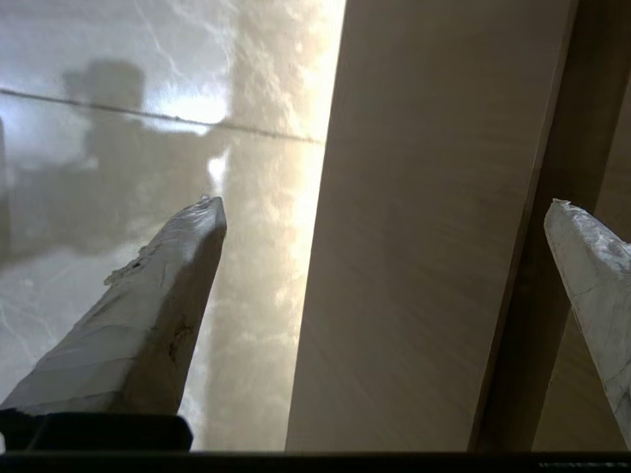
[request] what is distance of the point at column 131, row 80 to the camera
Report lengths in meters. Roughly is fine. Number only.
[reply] 0.56
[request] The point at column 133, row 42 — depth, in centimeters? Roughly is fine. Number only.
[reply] 55
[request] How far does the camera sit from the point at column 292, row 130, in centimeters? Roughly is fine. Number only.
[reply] 63
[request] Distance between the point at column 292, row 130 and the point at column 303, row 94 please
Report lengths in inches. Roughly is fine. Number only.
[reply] 2
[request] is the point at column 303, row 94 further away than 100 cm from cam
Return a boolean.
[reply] False
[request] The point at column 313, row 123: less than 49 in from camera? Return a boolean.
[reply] True
